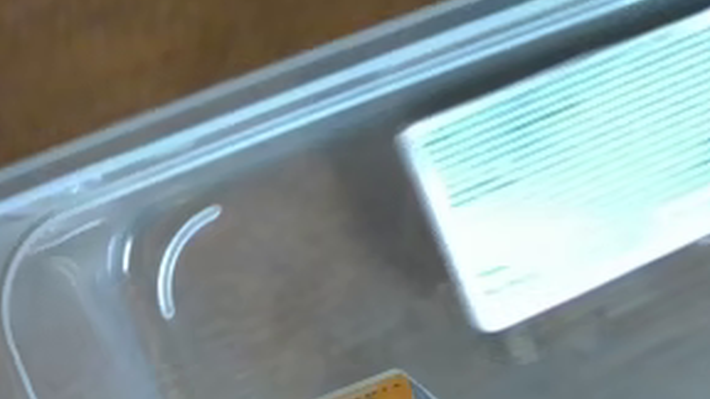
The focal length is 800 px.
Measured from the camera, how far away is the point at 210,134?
211 mm

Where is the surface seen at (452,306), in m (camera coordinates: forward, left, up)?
(0.215, -0.026, -0.029)

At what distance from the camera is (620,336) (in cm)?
21.6

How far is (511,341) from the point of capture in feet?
0.708

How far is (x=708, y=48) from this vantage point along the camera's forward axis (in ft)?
0.589

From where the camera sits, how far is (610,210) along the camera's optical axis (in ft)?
0.595

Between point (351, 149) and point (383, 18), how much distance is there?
35mm

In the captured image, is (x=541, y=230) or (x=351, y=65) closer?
(x=541, y=230)

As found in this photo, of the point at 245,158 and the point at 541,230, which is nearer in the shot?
the point at 541,230

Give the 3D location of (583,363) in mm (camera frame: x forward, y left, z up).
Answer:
(216, -62, -45)

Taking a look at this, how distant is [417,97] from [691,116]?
6.9cm

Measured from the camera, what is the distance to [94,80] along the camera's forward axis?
0.210 m

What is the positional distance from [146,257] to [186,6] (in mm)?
66

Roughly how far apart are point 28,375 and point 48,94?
7.4cm

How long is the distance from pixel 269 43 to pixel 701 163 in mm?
111

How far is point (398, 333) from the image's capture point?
0.705 ft

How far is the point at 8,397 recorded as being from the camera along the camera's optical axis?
21.4 cm

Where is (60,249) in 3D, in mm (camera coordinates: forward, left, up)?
(212, 76, -13)

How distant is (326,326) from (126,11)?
0.320 feet

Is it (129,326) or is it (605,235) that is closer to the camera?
(605,235)

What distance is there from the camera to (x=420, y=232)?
21.4 cm
